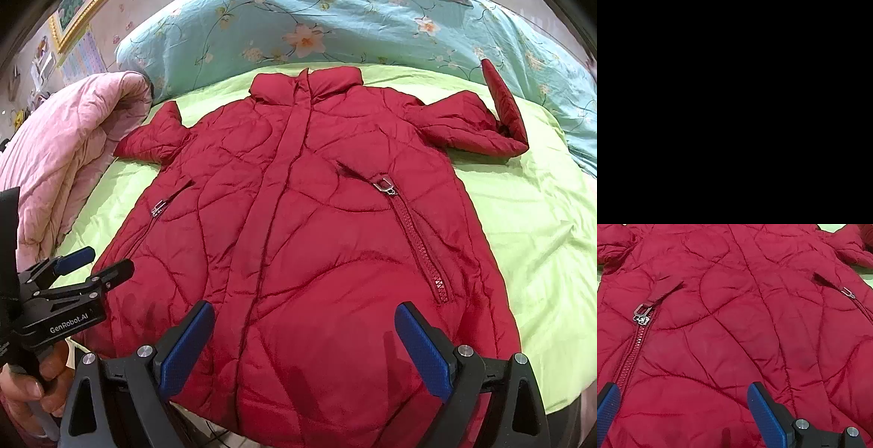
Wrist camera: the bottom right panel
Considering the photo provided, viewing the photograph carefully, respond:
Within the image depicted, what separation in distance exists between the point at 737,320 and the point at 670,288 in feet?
0.312

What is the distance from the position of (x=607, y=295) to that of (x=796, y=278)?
28.6cm

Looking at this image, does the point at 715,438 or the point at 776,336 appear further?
the point at 776,336

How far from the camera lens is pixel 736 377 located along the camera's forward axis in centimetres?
19.1

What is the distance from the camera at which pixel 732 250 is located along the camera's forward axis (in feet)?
1.064

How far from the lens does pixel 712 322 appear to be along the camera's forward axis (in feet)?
0.726

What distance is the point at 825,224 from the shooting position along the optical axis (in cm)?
50.9

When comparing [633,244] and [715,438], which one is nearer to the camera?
[715,438]

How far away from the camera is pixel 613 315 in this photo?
7.95 inches

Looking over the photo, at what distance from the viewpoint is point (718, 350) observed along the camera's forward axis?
0.202 m

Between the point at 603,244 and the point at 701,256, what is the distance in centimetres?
16.6

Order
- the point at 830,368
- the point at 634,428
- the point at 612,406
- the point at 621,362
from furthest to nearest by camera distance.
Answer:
the point at 830,368 > the point at 621,362 > the point at 634,428 > the point at 612,406

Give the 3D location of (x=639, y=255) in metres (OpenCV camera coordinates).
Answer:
(-0.149, -0.133, 0.270)

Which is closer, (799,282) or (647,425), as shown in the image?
(647,425)

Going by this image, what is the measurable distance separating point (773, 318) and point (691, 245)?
185 mm

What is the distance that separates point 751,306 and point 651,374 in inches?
5.73

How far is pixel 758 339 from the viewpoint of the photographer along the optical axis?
8.69 inches

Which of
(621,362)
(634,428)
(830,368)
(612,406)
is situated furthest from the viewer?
(830,368)

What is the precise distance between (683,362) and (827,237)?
417 mm

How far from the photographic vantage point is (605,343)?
179 millimetres

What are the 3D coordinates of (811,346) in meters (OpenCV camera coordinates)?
(0.092, 0.013, 0.219)

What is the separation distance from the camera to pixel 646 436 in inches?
5.30

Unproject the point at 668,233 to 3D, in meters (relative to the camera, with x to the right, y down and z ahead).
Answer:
(-0.116, -0.196, 0.319)
